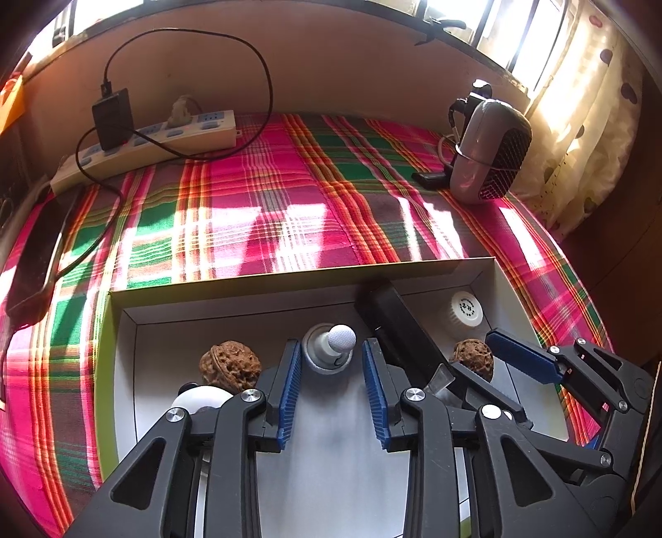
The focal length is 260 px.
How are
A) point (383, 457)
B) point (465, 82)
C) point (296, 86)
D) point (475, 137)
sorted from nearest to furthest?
point (383, 457) < point (475, 137) < point (296, 86) < point (465, 82)

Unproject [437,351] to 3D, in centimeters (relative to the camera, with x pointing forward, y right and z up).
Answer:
(11.5, 5.2, -3.4)

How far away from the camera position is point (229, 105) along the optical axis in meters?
0.289

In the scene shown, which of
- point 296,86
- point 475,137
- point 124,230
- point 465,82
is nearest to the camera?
point 124,230

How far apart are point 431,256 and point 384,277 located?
0.080 m

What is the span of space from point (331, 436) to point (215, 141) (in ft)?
0.925

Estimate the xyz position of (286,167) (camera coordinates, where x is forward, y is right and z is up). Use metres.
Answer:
(0.230, -0.043, 0.111)

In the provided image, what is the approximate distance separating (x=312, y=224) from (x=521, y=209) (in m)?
0.355

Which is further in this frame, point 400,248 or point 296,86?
point 296,86

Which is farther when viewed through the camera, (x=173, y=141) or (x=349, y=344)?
(x=173, y=141)

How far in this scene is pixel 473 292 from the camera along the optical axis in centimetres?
17.9

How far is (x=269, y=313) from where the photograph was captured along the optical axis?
13.9 centimetres

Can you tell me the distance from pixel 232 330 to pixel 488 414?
12.4 cm

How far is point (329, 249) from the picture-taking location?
177mm

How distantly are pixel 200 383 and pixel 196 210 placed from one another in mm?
131

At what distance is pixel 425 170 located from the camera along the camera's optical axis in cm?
29.4

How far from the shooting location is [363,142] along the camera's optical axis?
0.306m

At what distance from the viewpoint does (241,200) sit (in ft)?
0.627

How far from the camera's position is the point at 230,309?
0.127 m

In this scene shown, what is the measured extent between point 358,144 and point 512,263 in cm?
23.7

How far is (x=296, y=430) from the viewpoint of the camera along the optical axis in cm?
10.7

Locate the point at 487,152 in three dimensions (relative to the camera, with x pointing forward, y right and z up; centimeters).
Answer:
(19.7, 15.8, 12.9)

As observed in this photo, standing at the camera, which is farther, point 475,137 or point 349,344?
point 475,137
